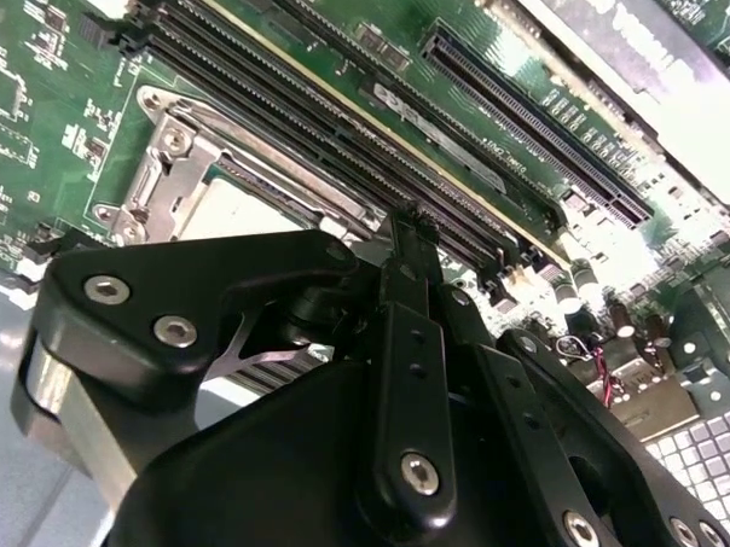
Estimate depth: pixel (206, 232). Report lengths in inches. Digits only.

6.9

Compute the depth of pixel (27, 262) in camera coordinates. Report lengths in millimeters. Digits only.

181

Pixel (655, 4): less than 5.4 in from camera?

yes

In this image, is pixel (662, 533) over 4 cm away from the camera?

yes

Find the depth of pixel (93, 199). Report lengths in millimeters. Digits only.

180

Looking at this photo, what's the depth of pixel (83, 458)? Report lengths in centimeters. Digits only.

7.1

